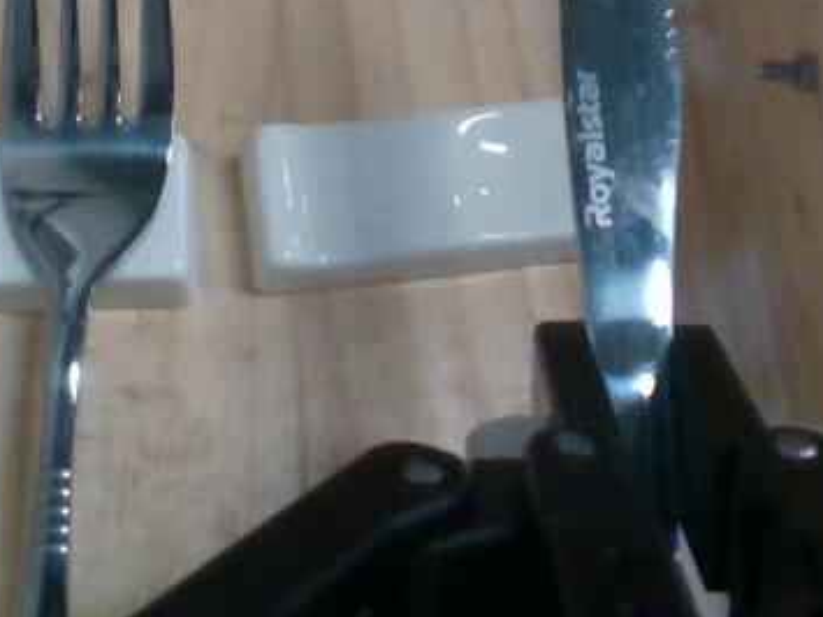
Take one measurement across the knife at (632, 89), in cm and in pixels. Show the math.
Physical size ≈ 1.5 cm
Edge pixels: (565, 92), (681, 88)
Size in pixels = √((681 - 565)² + (92 - 88)²) = 116 px
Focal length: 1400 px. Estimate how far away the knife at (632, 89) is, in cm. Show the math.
Distance = focal length × physical size / size in pixels = 1400 × 1.5 / 116 = 18.1 cm
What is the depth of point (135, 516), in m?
0.27
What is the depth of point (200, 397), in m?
0.28
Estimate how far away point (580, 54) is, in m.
0.18
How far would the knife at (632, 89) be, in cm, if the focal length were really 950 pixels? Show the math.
Distance = focal length × physical size / size in pixels = 950 × 1.5 / 116 = 12.3 cm
